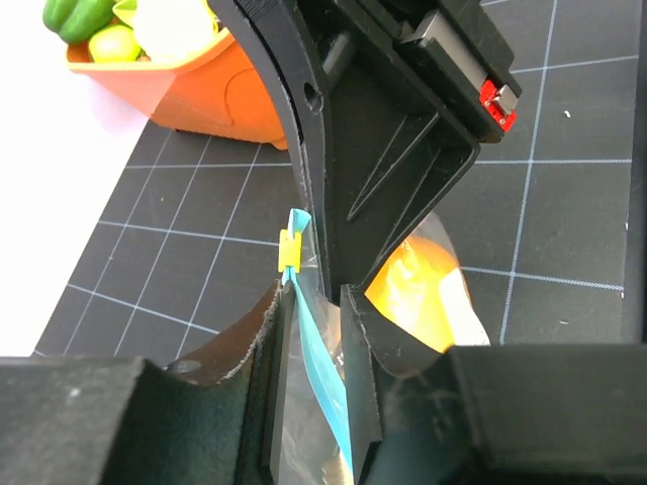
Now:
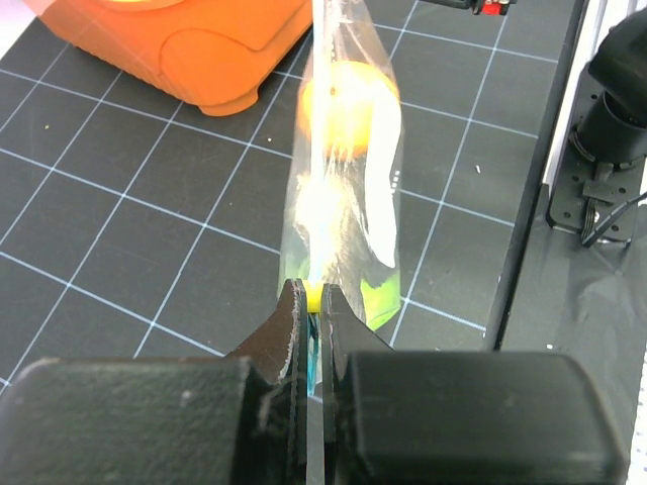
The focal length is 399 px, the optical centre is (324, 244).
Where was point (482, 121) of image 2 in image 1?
[561, 64]
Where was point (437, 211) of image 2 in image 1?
[527, 172]
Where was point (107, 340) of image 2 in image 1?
hidden
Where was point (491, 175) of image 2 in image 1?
[586, 114]
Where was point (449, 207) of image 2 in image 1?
[541, 164]
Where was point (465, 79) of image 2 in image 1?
[529, 30]
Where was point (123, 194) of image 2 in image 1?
[223, 237]
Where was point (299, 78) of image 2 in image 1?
hidden
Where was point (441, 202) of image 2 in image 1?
[530, 161]
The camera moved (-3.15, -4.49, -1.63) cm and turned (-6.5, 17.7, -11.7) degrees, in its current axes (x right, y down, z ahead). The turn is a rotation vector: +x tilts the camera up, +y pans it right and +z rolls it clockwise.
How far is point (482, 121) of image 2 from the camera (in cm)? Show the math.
Match in image 1: (561, 64)
Lens distortion: small
Corrected for the turn = (561, 64) rotated by (6.5, -17.7, 11.7) degrees = (456, 72)
Shift in y = 72 - 121 = -49 px
Pixels from centre = 72 - 244 = -172 px
Depth = (focal length * move down - pixels from centre * move ahead) / shift = (399 * (-4.49) - (-172) * (-1.63)) / (-49) = (-1791.51 - 280.36) / (-49) = -2071.87 / (-49) = 42.3 cm
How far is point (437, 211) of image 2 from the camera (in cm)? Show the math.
Match in image 1: (527, 172)
Lens distortion: small
Corrected for the turn = (527, 172) rotated by (6.5, -17.7, 11.7) degrees = (406, 162)
Shift in y = 162 - 211 = -49 px
Pixels from centre = 162 - 244 = -82 px
Depth = (focal length * move down - pixels from centre * move ahead) / shift = (399 * (-4.49) - (-82) * (-1.63)) / (-49) = (-1791.51 - 133.66) / (-49) = -1925.17 / (-49) = 39.3 cm
